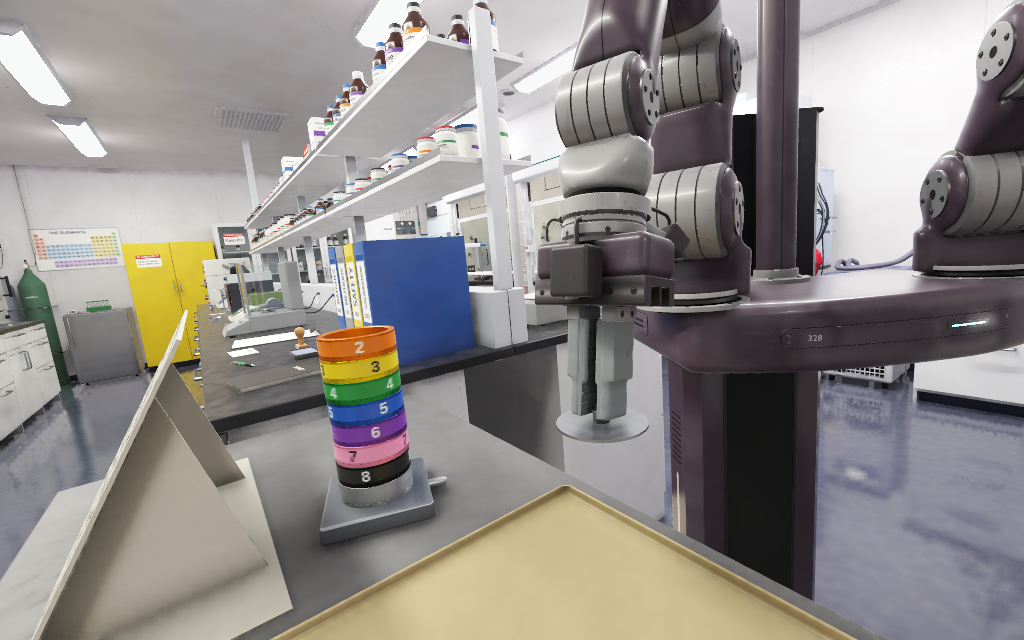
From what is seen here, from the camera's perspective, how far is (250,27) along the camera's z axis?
102.34 inches

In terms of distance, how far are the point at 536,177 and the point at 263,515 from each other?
4517 millimetres

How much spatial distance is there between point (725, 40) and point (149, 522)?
29.22 inches

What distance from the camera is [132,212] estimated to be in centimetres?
555.0

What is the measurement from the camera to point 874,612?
123.0cm

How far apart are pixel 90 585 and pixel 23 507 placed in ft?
9.918

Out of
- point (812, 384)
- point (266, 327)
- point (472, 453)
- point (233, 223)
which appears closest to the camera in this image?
point (472, 453)

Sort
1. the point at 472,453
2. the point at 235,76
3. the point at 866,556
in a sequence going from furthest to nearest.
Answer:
the point at 235,76
the point at 866,556
the point at 472,453

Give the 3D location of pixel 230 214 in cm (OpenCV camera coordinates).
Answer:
(-407.9, -152.9, 617.9)

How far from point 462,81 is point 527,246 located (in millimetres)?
3689

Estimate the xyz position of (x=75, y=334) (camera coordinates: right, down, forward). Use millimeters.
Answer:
(-5001, 166, 4886)

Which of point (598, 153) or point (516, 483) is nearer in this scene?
point (598, 153)

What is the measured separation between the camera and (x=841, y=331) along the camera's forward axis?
450mm

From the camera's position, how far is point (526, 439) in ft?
5.008

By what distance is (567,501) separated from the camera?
0.522 m

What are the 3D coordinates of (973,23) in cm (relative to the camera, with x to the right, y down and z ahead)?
(284.9, -183.0, 263.2)

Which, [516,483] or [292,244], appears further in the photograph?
[292,244]

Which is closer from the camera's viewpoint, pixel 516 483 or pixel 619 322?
pixel 619 322

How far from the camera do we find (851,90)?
314.5cm

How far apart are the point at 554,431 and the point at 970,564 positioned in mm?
1400

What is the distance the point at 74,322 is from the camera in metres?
4.874

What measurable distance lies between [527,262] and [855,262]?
3.034 meters

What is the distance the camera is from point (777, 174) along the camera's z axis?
23.98 inches
